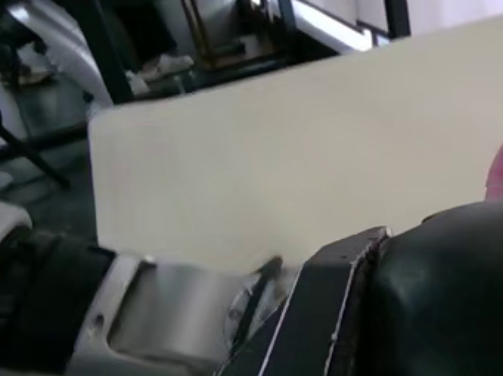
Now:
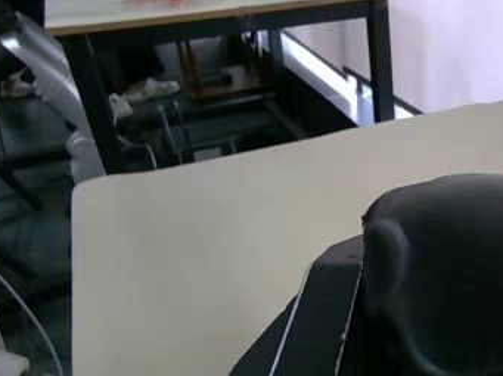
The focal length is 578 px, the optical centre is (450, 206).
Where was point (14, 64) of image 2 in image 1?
[25, 34]
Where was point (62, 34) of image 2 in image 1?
out of view
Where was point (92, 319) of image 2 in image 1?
[115, 235]
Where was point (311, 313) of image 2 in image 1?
on the gripper
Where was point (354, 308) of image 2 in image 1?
on the gripper
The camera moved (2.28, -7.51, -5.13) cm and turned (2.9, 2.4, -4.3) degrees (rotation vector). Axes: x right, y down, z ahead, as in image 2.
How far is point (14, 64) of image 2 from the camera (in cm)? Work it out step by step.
Same point in image 1: (25, 34)
Lens distortion: too large to triangulate
Estimated depth ~ 153.9 cm
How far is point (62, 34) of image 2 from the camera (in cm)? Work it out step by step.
Same point in image 1: out of view, so can't triangulate
Estimated depth ~ 118.3 cm
